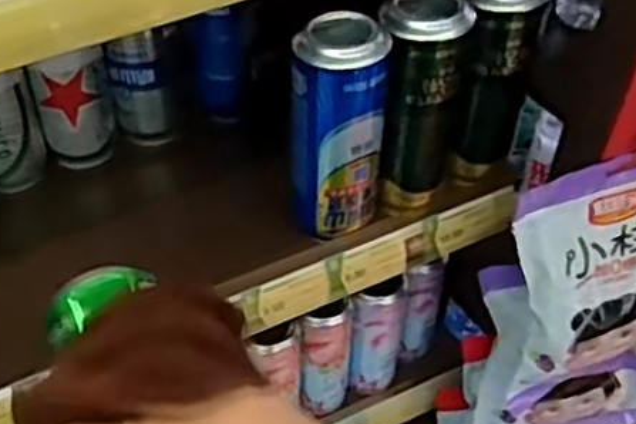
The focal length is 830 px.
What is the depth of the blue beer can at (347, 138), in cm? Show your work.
Opposite edges: (340, 11), (337, 237)
Physical span: about 16.4 cm
Span in pixels = sqrt((340 - 337)^2 + (237 - 11)^2) = 226 px
Distance = focal length * physical span / span in pixels = 830 * 16.4 / 226 = 60.2 cm
